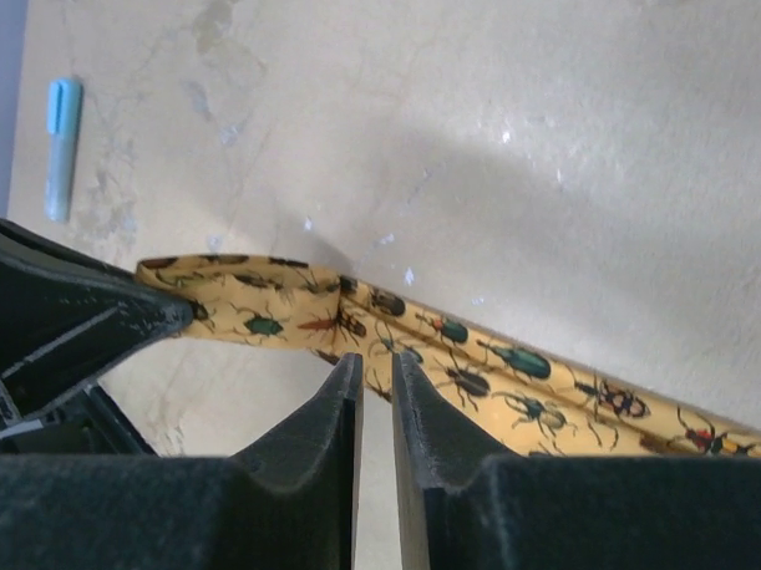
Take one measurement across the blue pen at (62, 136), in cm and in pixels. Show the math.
True size ≈ 11.7 cm
Endpoints: (58, 221), (66, 79)
Apparent size = √((66 − 58)² + (221 − 79)²) = 142 px
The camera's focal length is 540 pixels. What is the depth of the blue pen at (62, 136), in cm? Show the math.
Distance = focal length × true size ÷ apparent size = 540 × 11.7 ÷ 142 = 44.5 cm
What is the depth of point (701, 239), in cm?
18.1
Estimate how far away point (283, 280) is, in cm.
25.8
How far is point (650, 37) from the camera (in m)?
0.18
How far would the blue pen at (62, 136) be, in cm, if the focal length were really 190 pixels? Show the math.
Distance = focal length × true size ÷ apparent size = 190 × 11.7 ÷ 142 = 15.7 cm
